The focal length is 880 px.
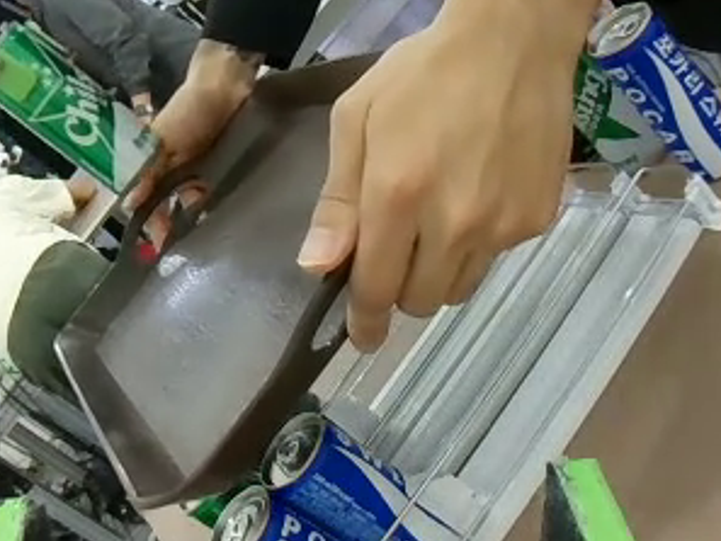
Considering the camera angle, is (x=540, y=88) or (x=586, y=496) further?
(x=540, y=88)

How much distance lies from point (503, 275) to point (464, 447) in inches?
6.36

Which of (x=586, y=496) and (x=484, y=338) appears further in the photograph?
(x=484, y=338)

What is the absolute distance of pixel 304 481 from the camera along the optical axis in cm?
47.6

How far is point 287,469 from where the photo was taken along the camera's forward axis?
1.594ft

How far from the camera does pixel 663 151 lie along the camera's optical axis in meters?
0.65

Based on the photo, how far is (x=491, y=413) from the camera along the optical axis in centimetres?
60.6

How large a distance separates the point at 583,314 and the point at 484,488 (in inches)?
5.52

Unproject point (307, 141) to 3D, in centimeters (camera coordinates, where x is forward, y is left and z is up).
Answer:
(65.2, 4.0, 9.6)

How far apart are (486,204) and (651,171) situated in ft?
1.13

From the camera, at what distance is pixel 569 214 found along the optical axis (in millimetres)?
693

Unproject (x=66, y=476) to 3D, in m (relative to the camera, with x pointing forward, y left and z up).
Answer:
(2.927, 1.029, -0.728)

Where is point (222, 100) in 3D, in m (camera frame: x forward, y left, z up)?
(0.727, 0.116, 0.143)

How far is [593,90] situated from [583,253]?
121 mm

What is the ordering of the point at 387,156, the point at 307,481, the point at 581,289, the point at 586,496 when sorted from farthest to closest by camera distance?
the point at 581,289 > the point at 307,481 > the point at 387,156 > the point at 586,496

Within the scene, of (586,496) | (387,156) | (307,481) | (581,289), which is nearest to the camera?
(586,496)

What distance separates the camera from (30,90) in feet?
1.72

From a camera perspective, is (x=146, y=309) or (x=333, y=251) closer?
(x=333, y=251)

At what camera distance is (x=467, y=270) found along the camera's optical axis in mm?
382

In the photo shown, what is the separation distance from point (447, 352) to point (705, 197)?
0.783ft

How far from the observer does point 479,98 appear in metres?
0.36

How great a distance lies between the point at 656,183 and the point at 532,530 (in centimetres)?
28.4

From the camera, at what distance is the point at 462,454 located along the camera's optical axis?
60.3 centimetres
